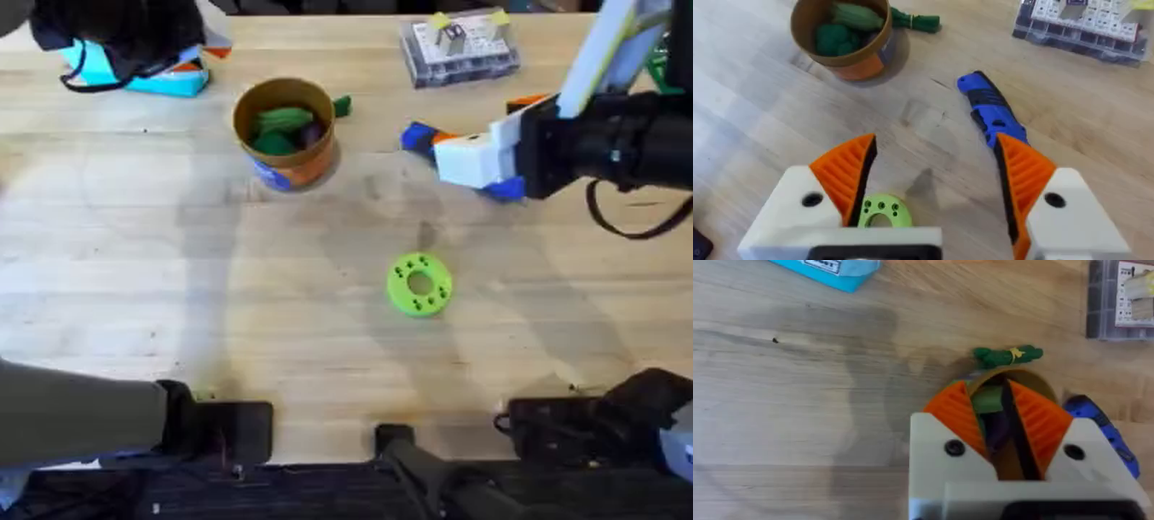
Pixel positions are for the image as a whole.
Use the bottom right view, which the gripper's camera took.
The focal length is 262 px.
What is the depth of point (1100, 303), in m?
0.411
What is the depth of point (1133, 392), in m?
0.491
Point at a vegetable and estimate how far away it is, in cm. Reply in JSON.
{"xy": [1006, 354], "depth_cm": 36.0}
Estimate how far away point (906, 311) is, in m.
0.323
